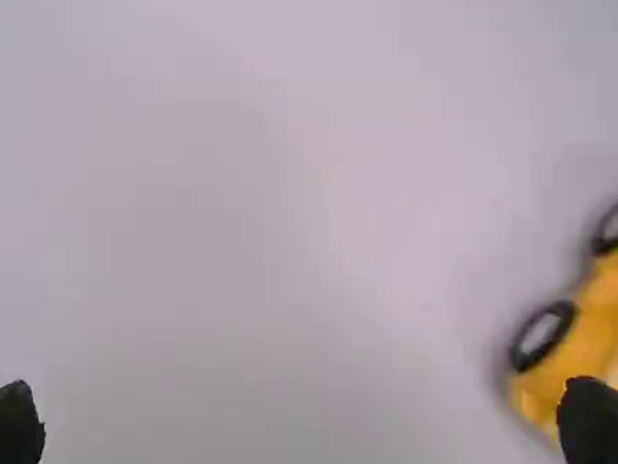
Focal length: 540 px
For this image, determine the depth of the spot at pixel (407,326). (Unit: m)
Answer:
0.189 m
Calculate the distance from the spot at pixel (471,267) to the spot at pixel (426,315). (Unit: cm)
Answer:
2.3 cm
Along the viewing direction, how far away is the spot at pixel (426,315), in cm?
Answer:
18.9 cm
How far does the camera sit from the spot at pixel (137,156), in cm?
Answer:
20.1 cm
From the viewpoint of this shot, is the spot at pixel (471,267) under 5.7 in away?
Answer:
no
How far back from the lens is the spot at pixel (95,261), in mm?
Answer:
195 mm
